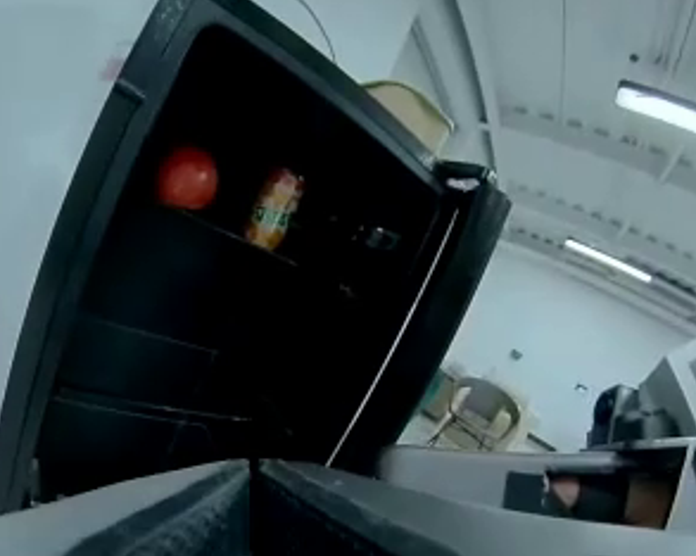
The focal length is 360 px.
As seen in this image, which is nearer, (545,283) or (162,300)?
(162,300)

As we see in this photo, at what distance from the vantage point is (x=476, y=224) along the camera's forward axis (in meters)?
0.40

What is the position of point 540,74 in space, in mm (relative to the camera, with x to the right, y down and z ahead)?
(1562, -1547, 2581)

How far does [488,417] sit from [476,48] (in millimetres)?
2659

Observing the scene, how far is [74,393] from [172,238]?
299 mm

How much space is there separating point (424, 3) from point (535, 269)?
4671mm

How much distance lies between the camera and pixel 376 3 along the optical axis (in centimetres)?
148.2

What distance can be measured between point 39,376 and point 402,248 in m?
0.39

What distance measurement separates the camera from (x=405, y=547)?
0.06m

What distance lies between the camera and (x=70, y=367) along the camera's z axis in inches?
16.97

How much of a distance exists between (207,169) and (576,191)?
455.1 cm

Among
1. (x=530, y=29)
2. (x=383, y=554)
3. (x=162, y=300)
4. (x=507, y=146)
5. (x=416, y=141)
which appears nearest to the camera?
(x=383, y=554)

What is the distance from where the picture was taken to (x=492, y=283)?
581.2cm

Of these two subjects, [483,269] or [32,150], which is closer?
[483,269]

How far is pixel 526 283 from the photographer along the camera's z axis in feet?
18.47

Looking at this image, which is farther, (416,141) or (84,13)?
(84,13)

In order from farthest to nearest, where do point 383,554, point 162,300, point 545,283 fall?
point 545,283, point 162,300, point 383,554

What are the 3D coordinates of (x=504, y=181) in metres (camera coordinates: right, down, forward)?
(1.964, -1.171, 4.424)

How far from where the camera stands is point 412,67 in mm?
2289

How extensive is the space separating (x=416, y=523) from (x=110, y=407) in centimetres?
61.0

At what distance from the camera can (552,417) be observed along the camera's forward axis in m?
5.06

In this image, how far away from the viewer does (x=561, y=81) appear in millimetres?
2557

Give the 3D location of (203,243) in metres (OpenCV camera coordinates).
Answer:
(-0.225, -0.056, 0.531)
